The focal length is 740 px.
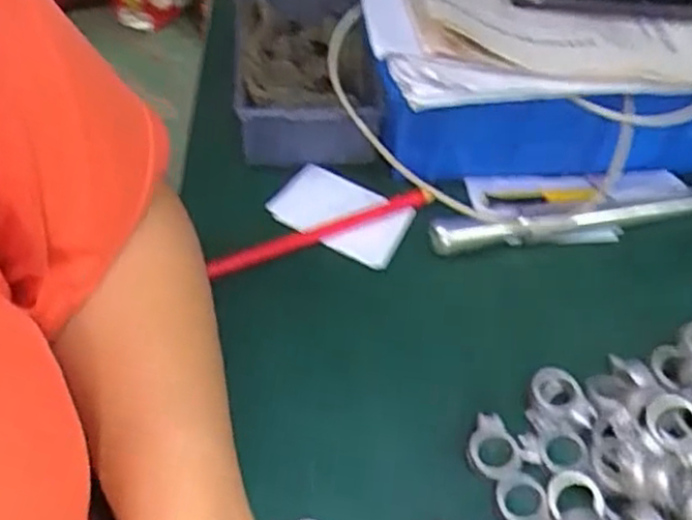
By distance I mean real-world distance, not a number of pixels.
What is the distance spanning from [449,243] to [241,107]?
0.517 feet

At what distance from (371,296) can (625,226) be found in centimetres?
17.9

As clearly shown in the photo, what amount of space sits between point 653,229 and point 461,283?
0.465ft

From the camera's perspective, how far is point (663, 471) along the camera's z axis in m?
0.352

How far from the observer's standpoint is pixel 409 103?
1.346 ft

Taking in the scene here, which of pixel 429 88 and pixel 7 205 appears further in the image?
pixel 429 88

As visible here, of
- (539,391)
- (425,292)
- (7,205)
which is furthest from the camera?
(425,292)

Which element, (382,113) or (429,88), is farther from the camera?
(382,113)

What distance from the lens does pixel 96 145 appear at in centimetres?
28.3

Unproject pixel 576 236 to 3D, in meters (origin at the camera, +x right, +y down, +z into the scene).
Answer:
(0.152, -0.015, 0.484)

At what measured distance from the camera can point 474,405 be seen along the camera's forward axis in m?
0.400

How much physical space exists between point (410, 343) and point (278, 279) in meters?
0.091

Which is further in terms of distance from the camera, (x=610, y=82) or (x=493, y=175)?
(x=493, y=175)

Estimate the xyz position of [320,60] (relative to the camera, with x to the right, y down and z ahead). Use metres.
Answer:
(-0.018, -0.139, 0.516)

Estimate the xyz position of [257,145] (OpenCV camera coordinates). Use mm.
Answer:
(-61, -78, 506)

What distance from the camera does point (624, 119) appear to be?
1.395ft

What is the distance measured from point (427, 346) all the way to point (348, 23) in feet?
0.739

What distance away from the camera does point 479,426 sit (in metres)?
0.391

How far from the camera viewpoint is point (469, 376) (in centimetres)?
41.1

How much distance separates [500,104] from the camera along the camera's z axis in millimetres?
412

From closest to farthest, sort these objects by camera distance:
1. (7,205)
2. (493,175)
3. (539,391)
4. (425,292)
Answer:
(7,205) < (539,391) < (425,292) < (493,175)

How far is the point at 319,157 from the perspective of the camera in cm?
50.6

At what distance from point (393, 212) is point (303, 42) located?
0.149 metres
